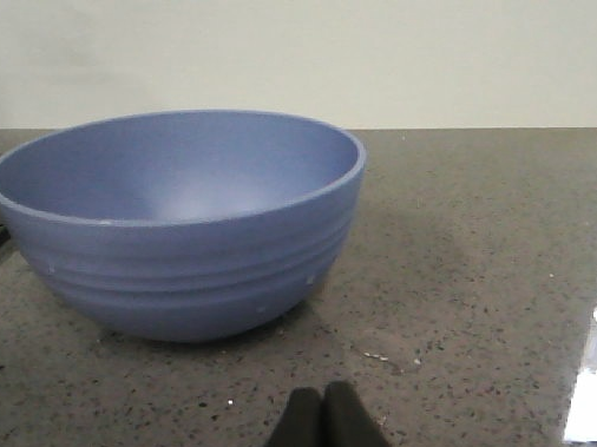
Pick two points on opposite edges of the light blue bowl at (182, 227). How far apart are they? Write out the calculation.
Actual size ≈ 12.0 cm
Opposite edges: (7, 226), (348, 226)
Apparent size = 348 - 7 = 341 px
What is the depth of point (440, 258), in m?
0.317
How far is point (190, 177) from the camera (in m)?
0.314
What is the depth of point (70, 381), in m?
0.227
